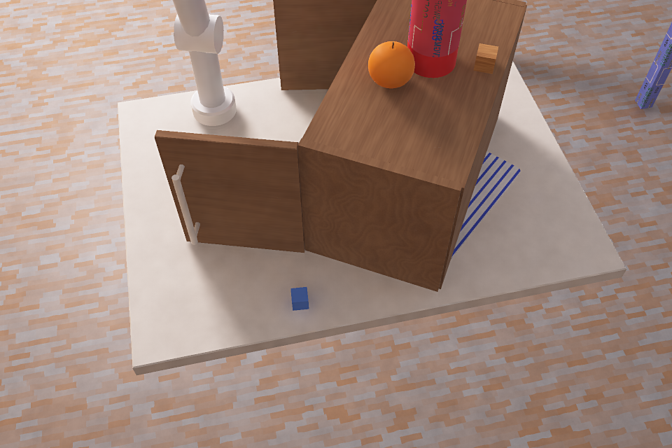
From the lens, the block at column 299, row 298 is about 1.10 m away.
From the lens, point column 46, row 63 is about 2.69 m away.
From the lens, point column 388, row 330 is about 2.02 m away.
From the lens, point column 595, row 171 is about 2.36 m away.
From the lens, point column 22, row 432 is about 1.85 m away.
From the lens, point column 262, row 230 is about 1.14 m away.
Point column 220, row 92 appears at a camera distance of 1.32 m.
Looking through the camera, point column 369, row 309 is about 1.12 m away.
